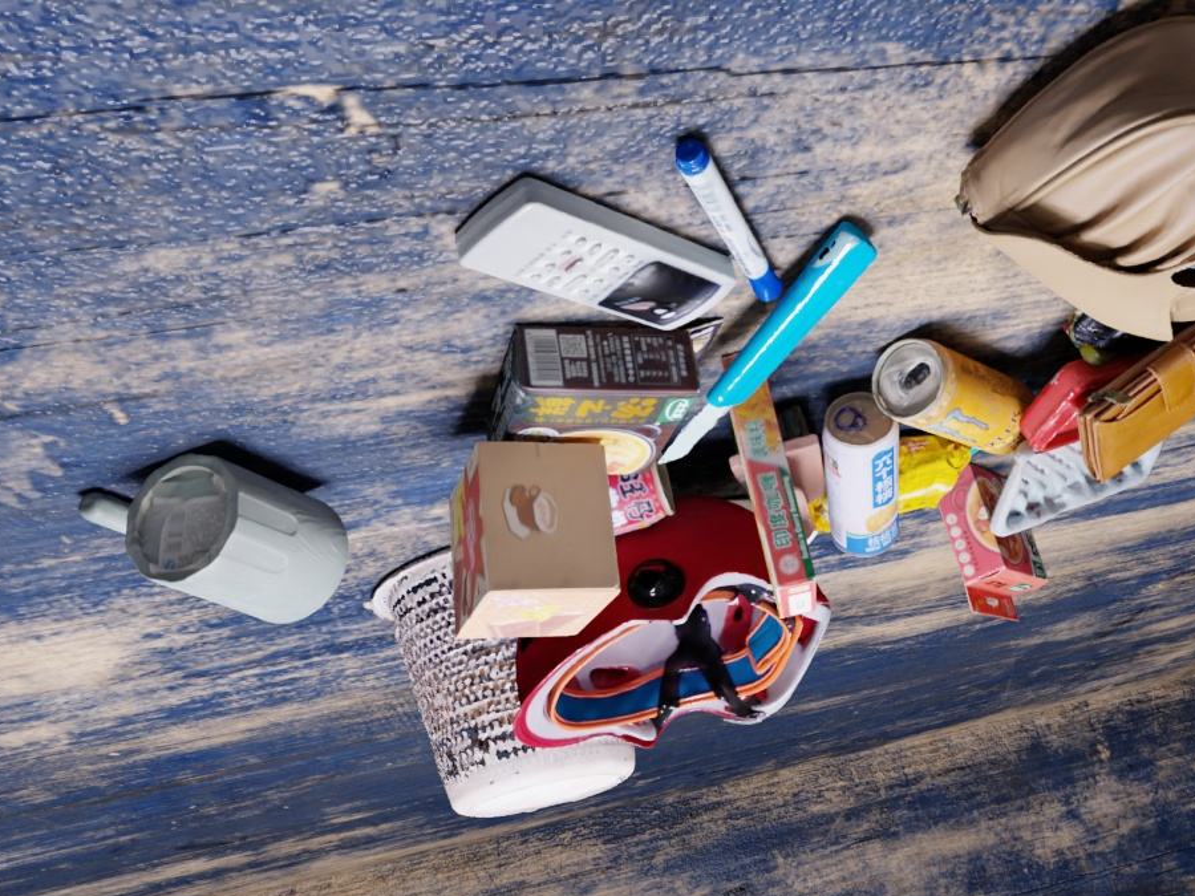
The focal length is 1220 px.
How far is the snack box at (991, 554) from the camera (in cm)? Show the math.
Edges: (967, 465), (1017, 619)
Physical size across the line of sight ≈ 14.7 cm
Size in pixels = sqrt((1017 - 967)^2 + (619 - 465)^2) = 162 px
Distance = focal length * physical size / size in pixels = 1220 * 14.7 / 162 = 110.7 cm
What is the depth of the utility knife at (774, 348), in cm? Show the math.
Edges: (861, 229), (677, 459)
Physical size across the line of sight ≈ 17.3 cm
Size in pixels = sqrt((861 - 677)^2 + (459 - 229)^2) = 295 px
Distance = focal length * physical size / size in pixels = 1220 * 17.3 / 295 = 71.5 cm
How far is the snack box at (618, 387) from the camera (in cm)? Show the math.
Edges: (494, 396), (699, 396)
Physical size across the line of sight ≈ 12.3 cm
Size in pixels = 699 - 494 = 205 px
Distance = focal length * physical size / size in pixels = 1220 * 12.3 / 205 = 73.2 cm
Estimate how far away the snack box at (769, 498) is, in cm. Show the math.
Edges: (746, 400), (805, 613)
Physical size across the line of sight ≈ 14.1 cm
Size in pixels = sqrt((805 - 746)^2 + (613 - 400)^2) = 221 px
Distance = focal length * physical size / size in pixels = 1220 * 14.1 / 221 = 77.8 cm
